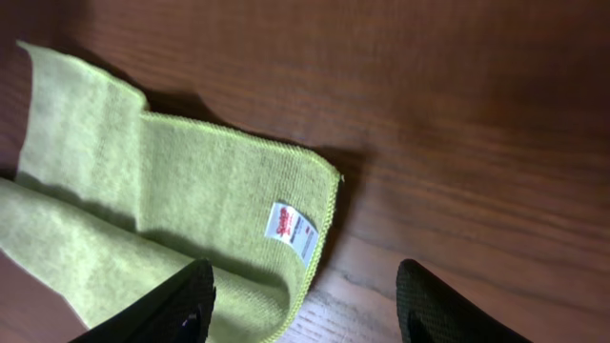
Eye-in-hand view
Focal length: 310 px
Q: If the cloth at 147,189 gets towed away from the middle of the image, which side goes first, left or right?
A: left
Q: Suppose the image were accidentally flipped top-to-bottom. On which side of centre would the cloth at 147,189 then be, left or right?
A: left
